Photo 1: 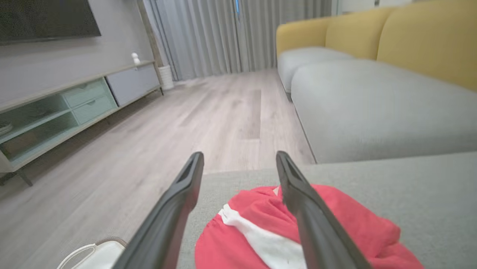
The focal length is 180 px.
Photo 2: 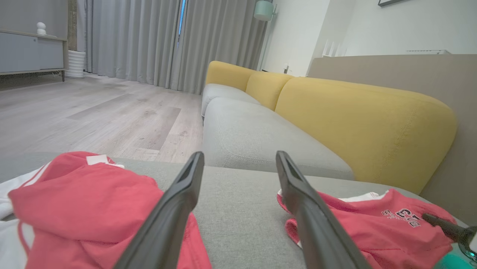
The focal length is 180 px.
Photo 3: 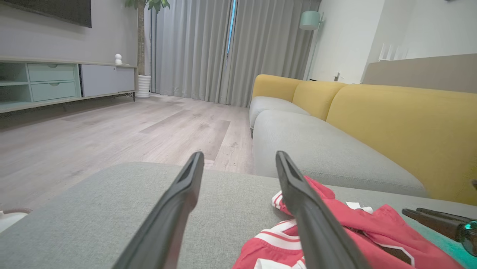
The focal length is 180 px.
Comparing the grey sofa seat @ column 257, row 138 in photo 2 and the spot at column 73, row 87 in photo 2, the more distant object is the spot at column 73, row 87 in photo 2.
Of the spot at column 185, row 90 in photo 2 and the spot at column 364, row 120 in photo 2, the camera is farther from the spot at column 185, row 90 in photo 2.
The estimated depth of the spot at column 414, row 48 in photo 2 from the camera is 1.1 meters.
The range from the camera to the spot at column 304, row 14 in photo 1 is 2.9 meters.
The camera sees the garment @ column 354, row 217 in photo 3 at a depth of 0.2 meters.
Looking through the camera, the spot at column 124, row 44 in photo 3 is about 2.7 meters away.
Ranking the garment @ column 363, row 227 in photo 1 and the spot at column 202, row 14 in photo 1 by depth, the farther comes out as the spot at column 202, row 14 in photo 1.
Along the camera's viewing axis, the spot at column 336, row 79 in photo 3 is 2.1 meters out.
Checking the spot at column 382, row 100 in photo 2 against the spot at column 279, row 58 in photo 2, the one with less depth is the spot at column 382, row 100 in photo 2.
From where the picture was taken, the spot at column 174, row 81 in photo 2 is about 3.3 meters away.
